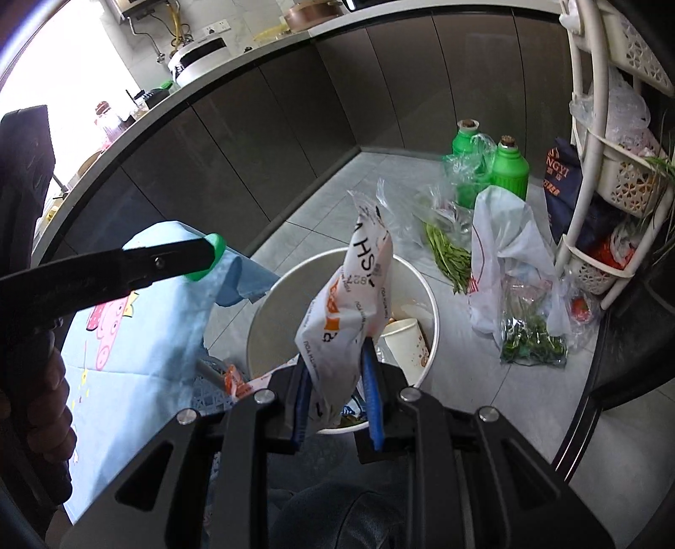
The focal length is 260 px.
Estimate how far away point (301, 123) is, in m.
1.05
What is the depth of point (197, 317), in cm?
19.6
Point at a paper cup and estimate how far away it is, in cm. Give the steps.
Pixel: (407, 344)
Edges: (394, 359), (424, 340)
Span in pixels = √((424 − 394)² + (359 − 340)²) = 36 px
Physical span ≈ 4.5 cm
Depth = focal length × physical span ÷ span in pixels = 260 × 4.5 ÷ 36 = 32.5 cm
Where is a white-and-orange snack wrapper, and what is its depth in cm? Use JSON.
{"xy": [350, 304], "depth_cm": 10.8}
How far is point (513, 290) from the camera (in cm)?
60.1
